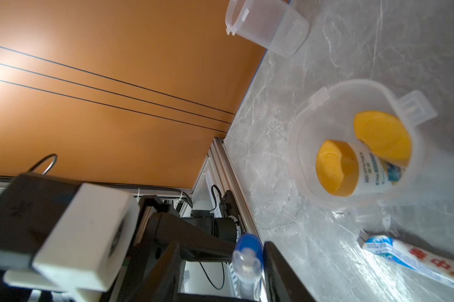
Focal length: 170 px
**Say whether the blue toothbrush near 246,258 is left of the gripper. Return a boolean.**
False

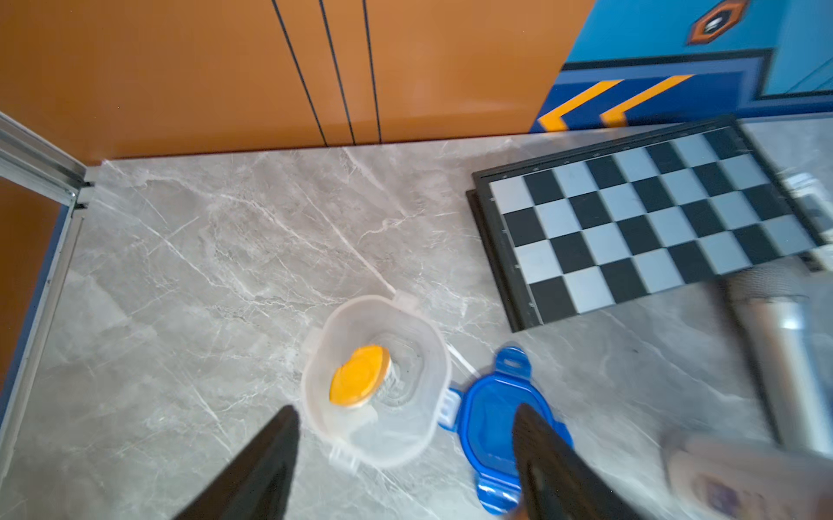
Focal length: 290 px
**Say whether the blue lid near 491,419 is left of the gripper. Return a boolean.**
False

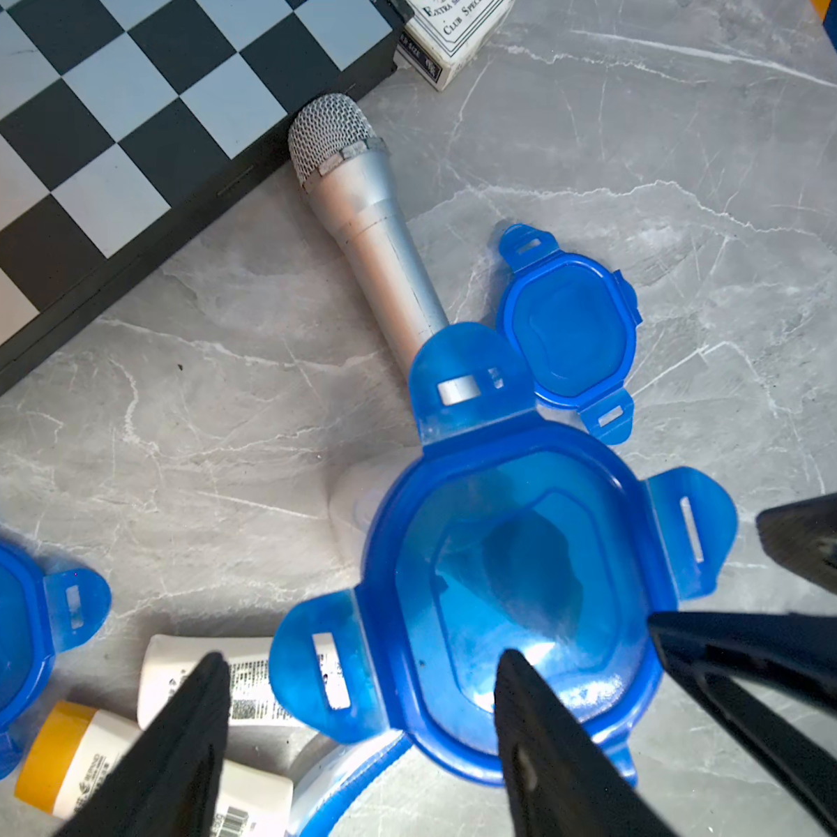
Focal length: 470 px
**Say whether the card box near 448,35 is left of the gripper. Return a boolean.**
False

